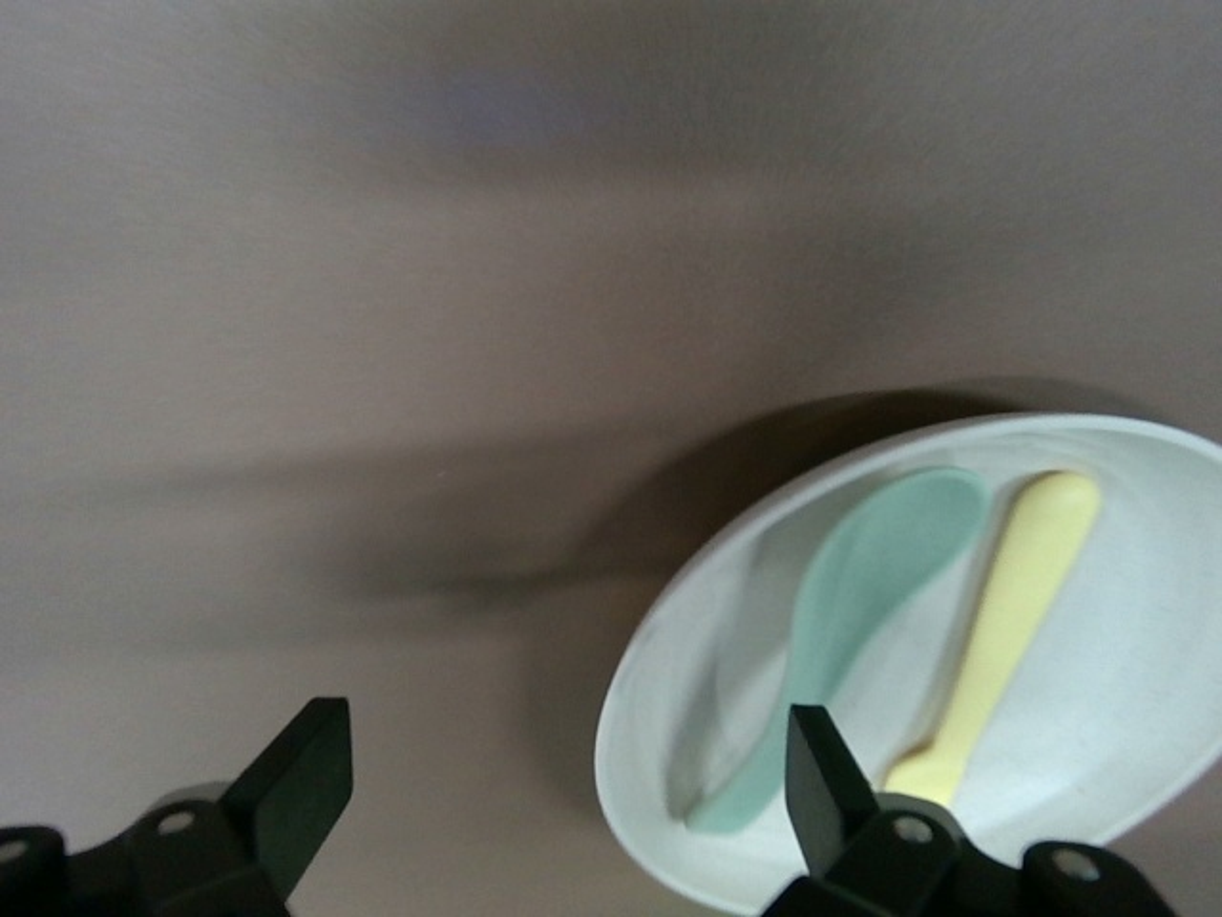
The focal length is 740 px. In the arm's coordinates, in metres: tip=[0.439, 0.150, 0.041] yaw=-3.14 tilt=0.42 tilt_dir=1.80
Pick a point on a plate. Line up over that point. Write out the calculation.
Plate: pixel (1125, 755)
Spot straight below the gripper: (561, 604)
Error right in the image: about 0.187 m
Error up in the image: about -0.075 m
Image right, in the arm's axes = (cos(yaw), sin(yaw)) = (cos(-3.14), sin(-3.14)) = (-1.000, -0.002)
Image up, in the arm's axes = (-sin(yaw), cos(yaw)) = (0.002, -1.000)
Move = error right * image right + error up * image up = 0.187 * (-1.000, -0.002) + (-0.075) * (0.002, -1.000) = (-0.187, 0.075) m
Goal = tip + move = (0.439, 0.150) + (-0.187, 0.075) = (0.252, 0.225) m
Length of the move = sqrt((-0.187)^2 + 0.075^2) = 0.201 m
Lined up before moving (within 0.02 m)? 0.201 >= 0.02, so no
